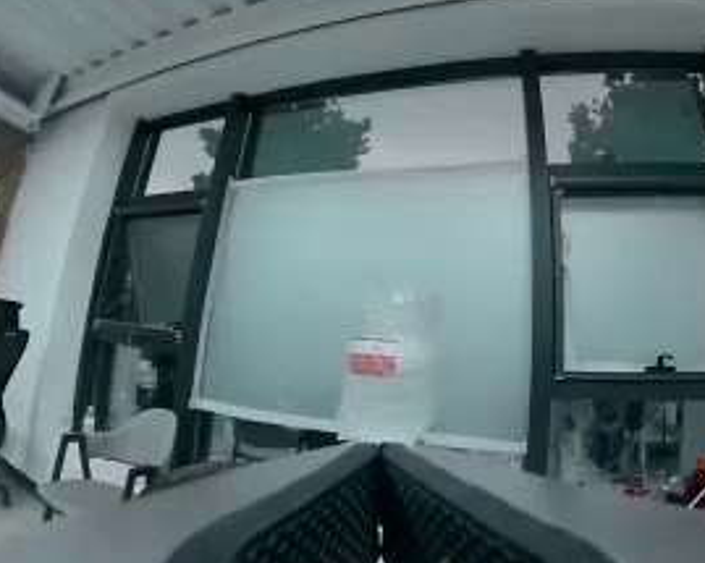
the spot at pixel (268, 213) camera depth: 2.0 m
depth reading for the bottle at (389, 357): 1.0 m
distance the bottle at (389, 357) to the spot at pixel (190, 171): 2.0 m
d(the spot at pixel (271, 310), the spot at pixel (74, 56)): 2.4 m
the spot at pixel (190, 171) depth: 2.4 m
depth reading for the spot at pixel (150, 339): 2.1 m
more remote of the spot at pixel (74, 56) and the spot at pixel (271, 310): the spot at pixel (74, 56)
